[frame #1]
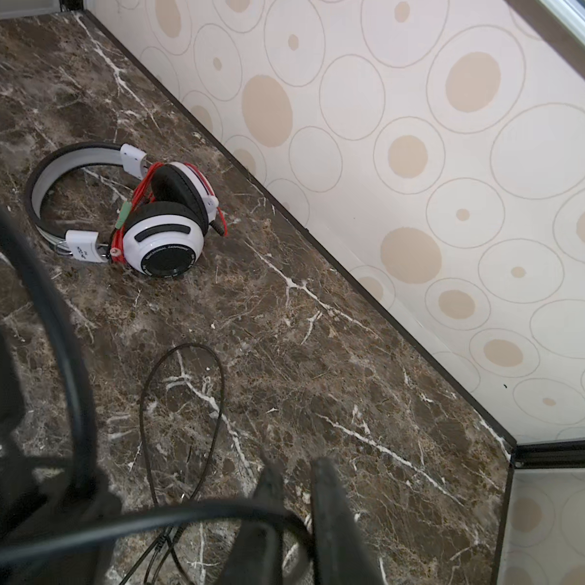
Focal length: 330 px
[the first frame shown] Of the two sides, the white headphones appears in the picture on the left.
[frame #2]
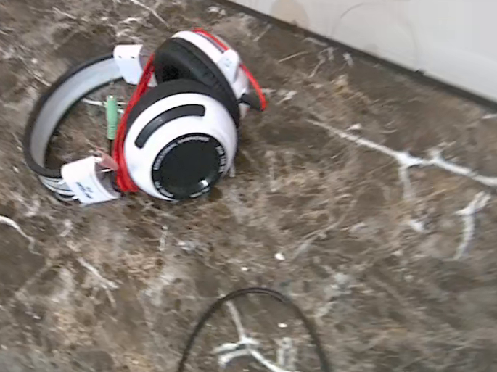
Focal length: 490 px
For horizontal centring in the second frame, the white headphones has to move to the right.
